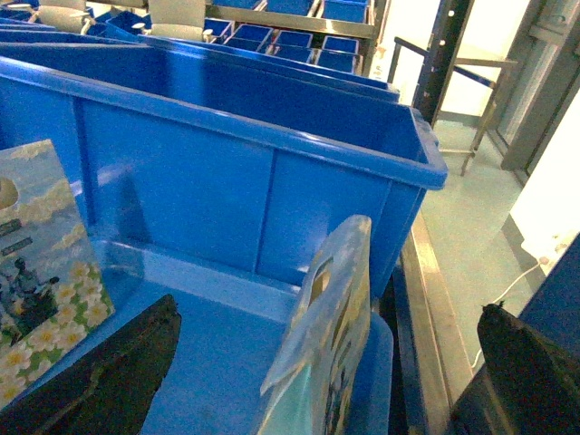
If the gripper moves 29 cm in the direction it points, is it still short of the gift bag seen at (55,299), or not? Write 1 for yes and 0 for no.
0

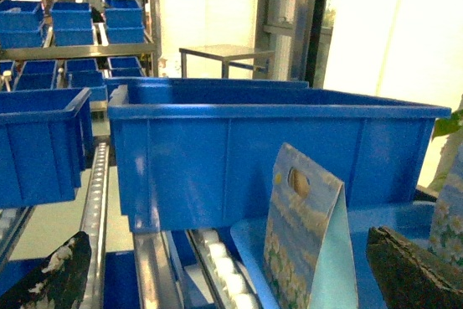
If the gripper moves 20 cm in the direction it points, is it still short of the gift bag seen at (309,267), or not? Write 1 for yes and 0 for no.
0

